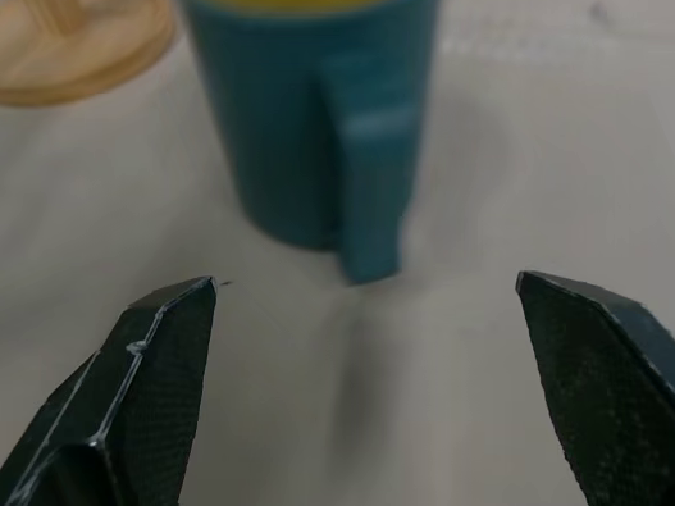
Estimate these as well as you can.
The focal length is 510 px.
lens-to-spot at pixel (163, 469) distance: 7 centimeters
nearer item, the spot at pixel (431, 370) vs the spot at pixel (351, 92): The spot at pixel (351, 92)
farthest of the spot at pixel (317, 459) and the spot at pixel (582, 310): The spot at pixel (317, 459)
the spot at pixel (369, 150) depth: 12 centimeters
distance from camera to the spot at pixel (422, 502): 13 centimeters
